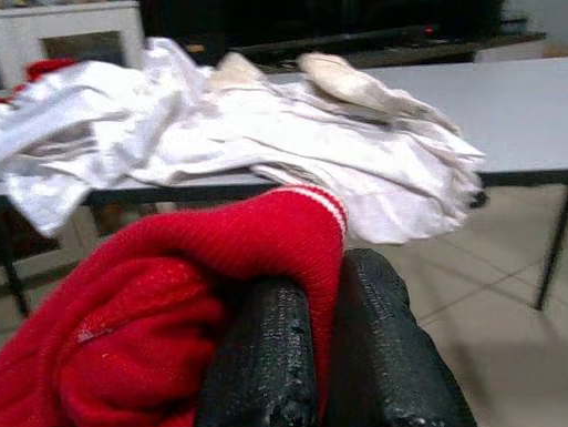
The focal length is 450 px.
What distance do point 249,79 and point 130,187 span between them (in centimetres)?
37.1

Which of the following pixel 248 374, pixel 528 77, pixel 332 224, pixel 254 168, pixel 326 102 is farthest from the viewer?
pixel 528 77

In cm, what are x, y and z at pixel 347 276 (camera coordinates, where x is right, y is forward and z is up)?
(1.1, 8.2, -1.2)

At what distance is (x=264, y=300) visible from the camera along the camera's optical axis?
0.232 ft

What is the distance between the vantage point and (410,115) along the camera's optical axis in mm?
497

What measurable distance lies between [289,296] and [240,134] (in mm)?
457

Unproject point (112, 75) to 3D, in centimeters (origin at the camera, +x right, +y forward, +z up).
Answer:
(-20.3, 53.0, 16.2)

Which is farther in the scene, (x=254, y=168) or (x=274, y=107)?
(x=274, y=107)

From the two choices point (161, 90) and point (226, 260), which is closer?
point (226, 260)

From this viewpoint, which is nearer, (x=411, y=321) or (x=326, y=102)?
(x=411, y=321)

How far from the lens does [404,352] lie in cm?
6.1

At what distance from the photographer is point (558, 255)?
115.7 cm

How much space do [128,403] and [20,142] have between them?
1.659ft

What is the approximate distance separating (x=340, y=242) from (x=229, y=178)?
0.394 m

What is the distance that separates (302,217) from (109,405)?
1.78 inches

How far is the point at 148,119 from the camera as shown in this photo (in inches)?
19.95

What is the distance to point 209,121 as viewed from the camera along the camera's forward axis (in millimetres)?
547

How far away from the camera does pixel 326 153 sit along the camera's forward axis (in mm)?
469

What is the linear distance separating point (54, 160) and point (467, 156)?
424mm

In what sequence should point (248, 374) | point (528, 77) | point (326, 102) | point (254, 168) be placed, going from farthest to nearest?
point (528, 77) → point (326, 102) → point (254, 168) → point (248, 374)

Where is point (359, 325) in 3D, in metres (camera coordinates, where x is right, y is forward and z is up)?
(0.011, 0.068, -0.017)

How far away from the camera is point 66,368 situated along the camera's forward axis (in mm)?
75

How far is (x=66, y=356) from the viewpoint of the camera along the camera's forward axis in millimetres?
76
